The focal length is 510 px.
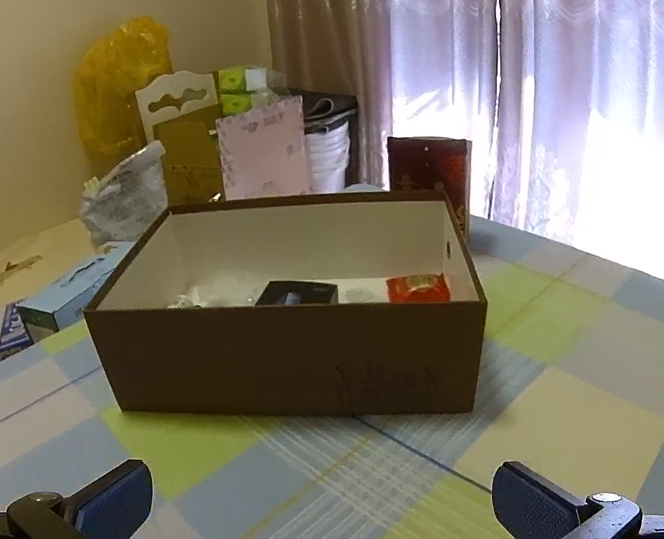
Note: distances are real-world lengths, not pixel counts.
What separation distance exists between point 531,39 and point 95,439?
1525 millimetres

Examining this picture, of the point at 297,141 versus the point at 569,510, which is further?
the point at 297,141

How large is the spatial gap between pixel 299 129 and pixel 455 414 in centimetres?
133.4

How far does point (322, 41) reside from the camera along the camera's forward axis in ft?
6.198

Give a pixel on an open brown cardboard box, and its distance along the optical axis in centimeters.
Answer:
(297, 361), 42.0 centimeters

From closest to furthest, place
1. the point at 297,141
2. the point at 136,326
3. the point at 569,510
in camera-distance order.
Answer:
1. the point at 569,510
2. the point at 136,326
3. the point at 297,141

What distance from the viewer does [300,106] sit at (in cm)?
160.6

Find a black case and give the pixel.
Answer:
[297,294]

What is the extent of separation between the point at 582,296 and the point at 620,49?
3.403 ft

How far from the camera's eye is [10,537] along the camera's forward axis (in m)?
0.069

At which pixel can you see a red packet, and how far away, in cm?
(419,287), 58.7 cm

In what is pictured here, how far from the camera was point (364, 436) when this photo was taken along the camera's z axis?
0.427m

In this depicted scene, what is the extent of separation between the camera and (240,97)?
1624 millimetres

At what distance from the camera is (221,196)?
1.411m

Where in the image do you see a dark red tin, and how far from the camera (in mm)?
[429, 173], 638 mm

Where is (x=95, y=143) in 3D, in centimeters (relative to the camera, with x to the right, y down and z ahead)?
(-80.7, -45.5, 163.3)

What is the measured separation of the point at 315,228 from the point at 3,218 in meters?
1.479

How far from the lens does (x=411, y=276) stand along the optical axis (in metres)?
0.599

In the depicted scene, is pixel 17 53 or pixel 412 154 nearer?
pixel 412 154

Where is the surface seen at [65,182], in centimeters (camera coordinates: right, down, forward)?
(-96.1, -34.0, 169.8)

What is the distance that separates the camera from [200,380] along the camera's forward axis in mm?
439
